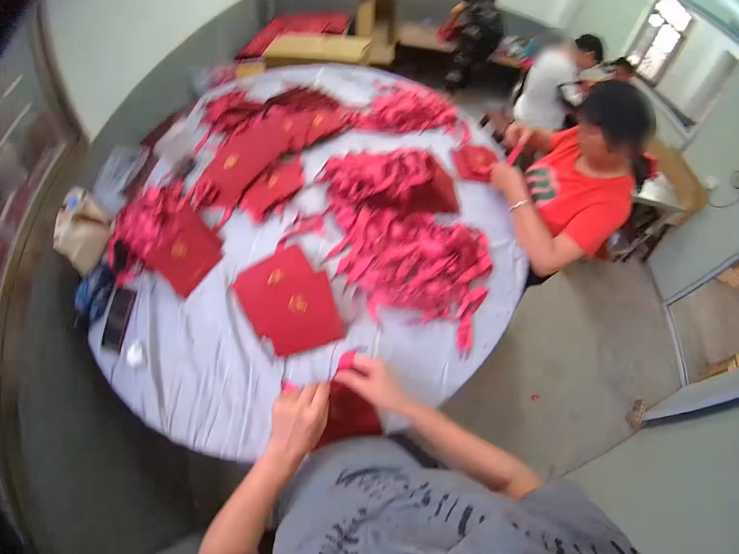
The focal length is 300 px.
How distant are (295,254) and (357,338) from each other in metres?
0.207

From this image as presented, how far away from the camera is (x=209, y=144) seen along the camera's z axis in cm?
78.0

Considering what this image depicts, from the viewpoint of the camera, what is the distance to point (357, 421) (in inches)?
17.91

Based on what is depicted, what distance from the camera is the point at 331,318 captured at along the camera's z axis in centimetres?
54.6

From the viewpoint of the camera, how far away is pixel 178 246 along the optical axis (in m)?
0.554

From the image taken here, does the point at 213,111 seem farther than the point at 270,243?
Yes

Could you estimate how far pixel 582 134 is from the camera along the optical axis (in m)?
0.648

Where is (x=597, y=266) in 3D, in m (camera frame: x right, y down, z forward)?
(1.683, -0.092, 1.744)

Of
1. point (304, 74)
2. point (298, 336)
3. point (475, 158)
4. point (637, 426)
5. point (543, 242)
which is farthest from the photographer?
point (637, 426)

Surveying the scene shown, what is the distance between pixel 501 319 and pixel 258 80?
4.030 ft

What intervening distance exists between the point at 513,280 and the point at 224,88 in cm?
124.3

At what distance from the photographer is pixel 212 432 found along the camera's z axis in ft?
1.462

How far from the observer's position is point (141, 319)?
0.526 meters

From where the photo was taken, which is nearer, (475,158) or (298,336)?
(298,336)

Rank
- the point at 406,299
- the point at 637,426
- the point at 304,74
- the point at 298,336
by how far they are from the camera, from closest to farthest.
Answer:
the point at 298,336, the point at 406,299, the point at 304,74, the point at 637,426

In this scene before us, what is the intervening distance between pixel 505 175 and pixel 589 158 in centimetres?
30.9

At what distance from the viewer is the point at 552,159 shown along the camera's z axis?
735mm

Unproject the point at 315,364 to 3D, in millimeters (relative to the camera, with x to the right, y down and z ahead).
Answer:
(-102, 160, 531)

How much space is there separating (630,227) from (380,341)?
1995 millimetres

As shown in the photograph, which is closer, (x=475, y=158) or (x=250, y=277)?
(x=250, y=277)

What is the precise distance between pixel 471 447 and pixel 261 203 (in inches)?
26.20

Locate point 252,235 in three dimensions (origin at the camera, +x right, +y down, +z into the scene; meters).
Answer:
(-0.267, -0.095, 0.641)

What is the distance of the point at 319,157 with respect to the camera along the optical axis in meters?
0.776
